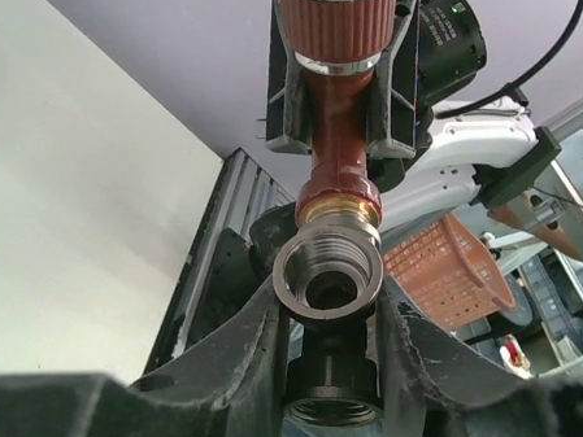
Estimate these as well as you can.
What's the distance from my viewpoint to the point at (185, 283)?
1) 58.2 cm
2) 41.0 cm
3) 28.8 cm
=> 1)
I'm trying to figure out if the point at (410, 140) or the point at (400, 390) is closer to the camera. Which?
1) the point at (410, 140)
2) the point at (400, 390)
=> 2)
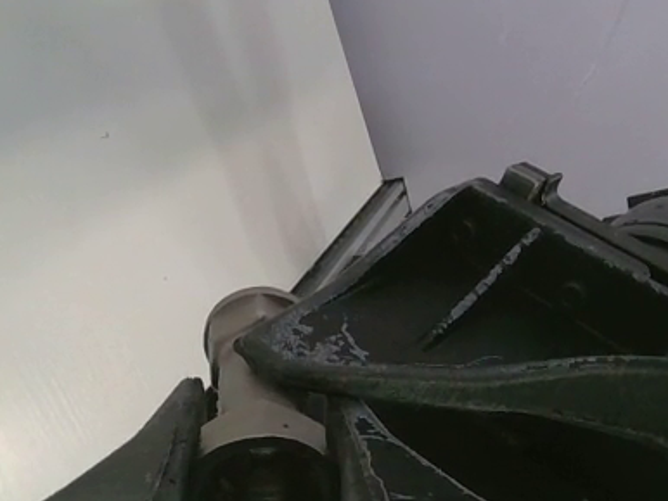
What's the distance from my viewpoint to the point at (191, 56)?
1) 17.9 cm
2) 10.6 cm
3) 30.0 cm
4) 50.3 cm
=> 4)
I'm trying to figure out if the point at (563, 342) or the point at (26, 498) is closer to the camera. Which?
1) the point at (26, 498)
2) the point at (563, 342)
=> 2)
